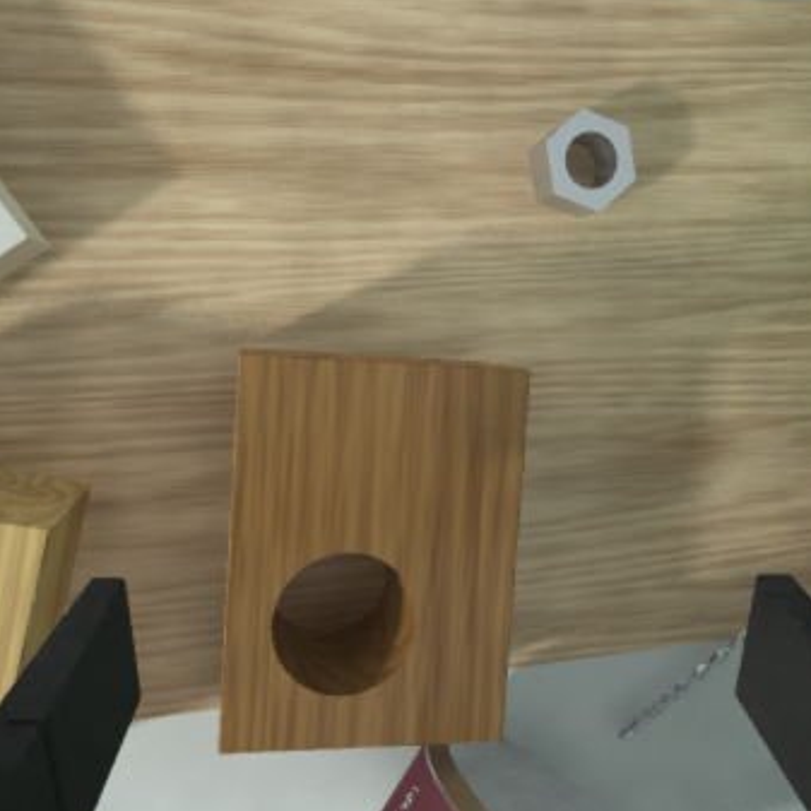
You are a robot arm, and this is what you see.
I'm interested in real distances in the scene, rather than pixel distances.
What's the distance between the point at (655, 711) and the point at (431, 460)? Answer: 5.1 inches.
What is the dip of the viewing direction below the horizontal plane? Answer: 76°.
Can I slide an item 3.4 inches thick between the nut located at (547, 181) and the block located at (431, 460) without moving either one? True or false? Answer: False.
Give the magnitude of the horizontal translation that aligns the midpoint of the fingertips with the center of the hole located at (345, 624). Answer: 0.8 inches.
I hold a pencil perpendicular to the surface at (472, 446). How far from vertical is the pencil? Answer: 0°.
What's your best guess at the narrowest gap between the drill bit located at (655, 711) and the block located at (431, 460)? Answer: 2.3 inches.
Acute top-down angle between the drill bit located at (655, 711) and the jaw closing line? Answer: 34°.
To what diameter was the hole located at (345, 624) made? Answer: 1.4 inches.
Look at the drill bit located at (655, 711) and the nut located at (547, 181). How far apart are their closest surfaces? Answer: 5.8 inches.
